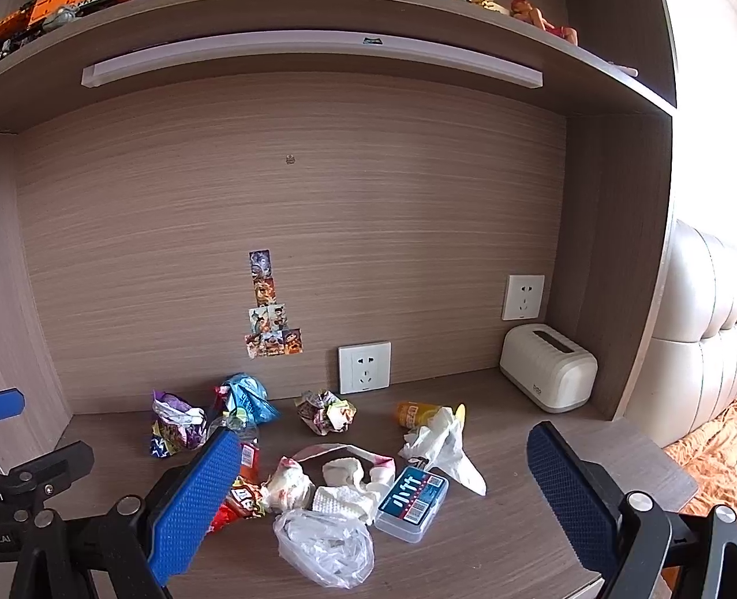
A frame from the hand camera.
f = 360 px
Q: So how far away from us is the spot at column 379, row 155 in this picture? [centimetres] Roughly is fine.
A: approximately 47 centimetres
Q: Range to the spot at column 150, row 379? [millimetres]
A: approximately 486 millimetres
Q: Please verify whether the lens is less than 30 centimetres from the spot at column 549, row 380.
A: no
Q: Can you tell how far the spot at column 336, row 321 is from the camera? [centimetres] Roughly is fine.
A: approximately 54 centimetres
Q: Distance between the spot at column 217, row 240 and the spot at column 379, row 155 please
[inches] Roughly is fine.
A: approximately 10 inches
